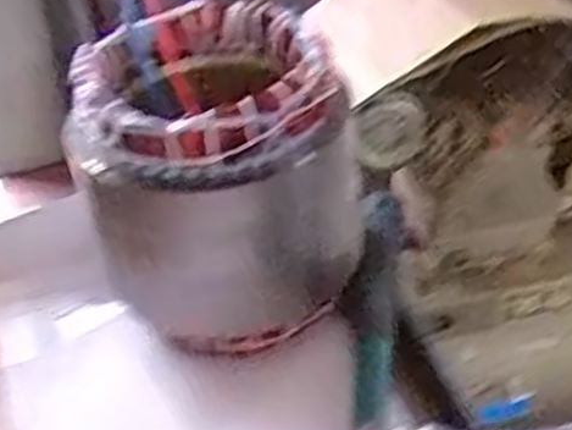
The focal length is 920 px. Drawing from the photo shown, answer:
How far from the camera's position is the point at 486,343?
1146mm

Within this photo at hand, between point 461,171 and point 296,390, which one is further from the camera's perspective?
point 461,171

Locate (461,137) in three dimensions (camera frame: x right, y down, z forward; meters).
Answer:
(0.196, -0.086, 1.031)

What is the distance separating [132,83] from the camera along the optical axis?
0.530m

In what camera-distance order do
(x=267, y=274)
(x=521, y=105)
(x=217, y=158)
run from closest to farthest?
1. (x=217, y=158)
2. (x=267, y=274)
3. (x=521, y=105)

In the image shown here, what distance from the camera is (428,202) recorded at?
1.059 metres

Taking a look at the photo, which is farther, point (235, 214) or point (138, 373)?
point (138, 373)

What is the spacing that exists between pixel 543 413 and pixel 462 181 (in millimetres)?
327

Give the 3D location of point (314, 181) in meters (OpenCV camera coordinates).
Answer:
(0.015, -0.018, 0.483)

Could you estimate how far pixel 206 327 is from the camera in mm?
511

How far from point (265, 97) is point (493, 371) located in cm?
79.2

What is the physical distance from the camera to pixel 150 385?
508 mm

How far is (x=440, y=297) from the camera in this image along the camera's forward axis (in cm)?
111.7

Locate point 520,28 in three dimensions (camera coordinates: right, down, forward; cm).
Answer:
(24.9, -19.7, 98.3)

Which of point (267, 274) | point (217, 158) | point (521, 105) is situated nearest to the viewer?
point (217, 158)

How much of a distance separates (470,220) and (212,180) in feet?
2.260

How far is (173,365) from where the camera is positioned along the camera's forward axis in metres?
0.515

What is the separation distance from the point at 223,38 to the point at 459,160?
0.556 metres

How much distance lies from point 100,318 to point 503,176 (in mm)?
649

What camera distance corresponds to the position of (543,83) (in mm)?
1048

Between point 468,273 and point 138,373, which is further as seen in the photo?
point 468,273

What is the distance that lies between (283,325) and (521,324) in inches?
27.60

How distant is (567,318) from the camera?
1.162 meters
